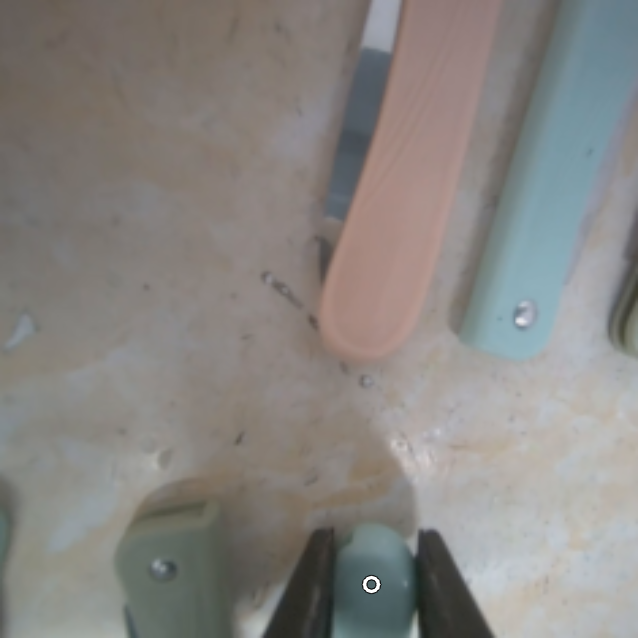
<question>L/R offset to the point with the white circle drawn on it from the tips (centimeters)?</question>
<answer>0.2 cm right</answer>
